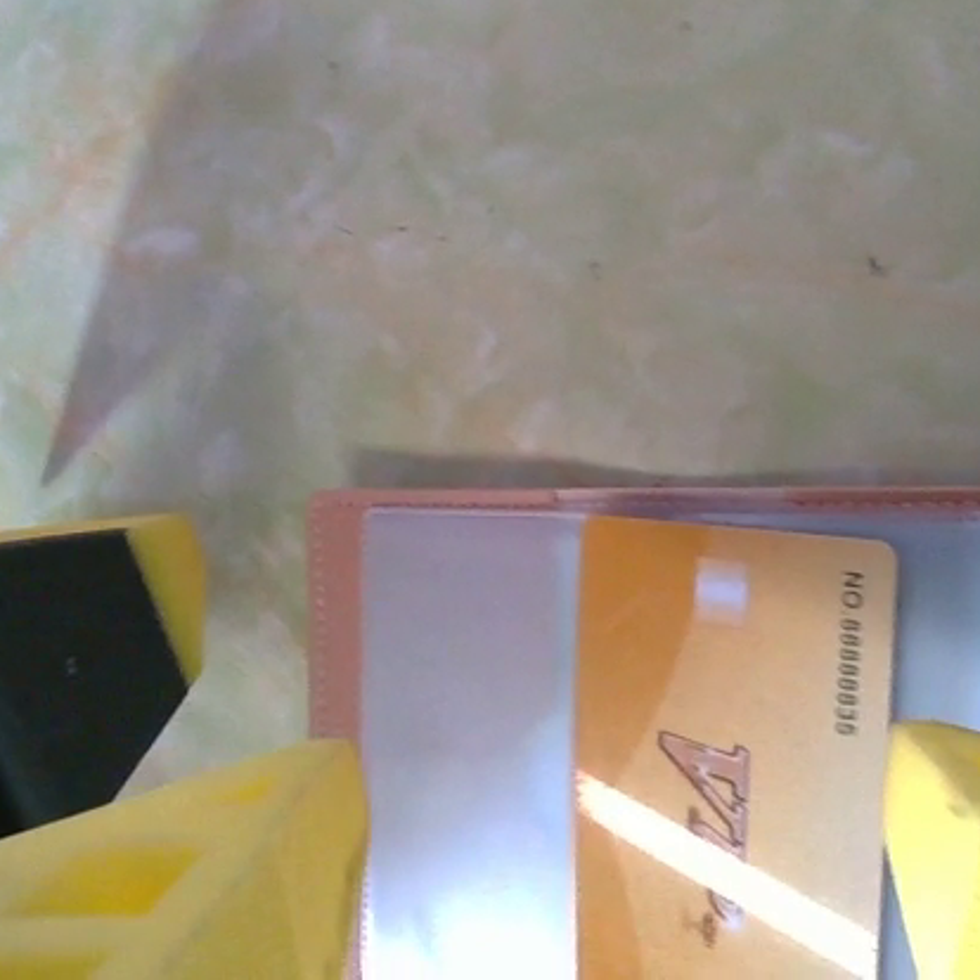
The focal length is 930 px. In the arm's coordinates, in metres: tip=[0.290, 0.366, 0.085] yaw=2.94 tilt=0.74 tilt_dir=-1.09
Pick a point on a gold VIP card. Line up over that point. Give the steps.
Gold VIP card: pixel (732, 647)
Going straight down, the gripper lands at: (802, 686)
Gap right in the picture: about -0.011 m
Gap up in the picture: about 0.006 m
Picture right, in the arm's axes = (cos(yaw), sin(yaw)) = (cos(2.94), sin(2.94)) = (-0.980, 0.200)
Picture up, in the arm's axes = (-sin(yaw), cos(yaw)) = (-0.200, -0.980)
Move = gap right * picture right + gap up * picture up = -0.011 * (-0.980, 0.200) + 0.006 * (-0.200, -0.980) = (0.010, -0.008) m
Goal = tip + move = (0.290, 0.366) + (0.010, -0.008) = (0.300, 0.358) m
Length of the move = sqrt(0.010^2 + (-0.008)^2) = 0.013 m
Lined up to begin with (within 0.02 m)? 0.013 < 0.02, so yes
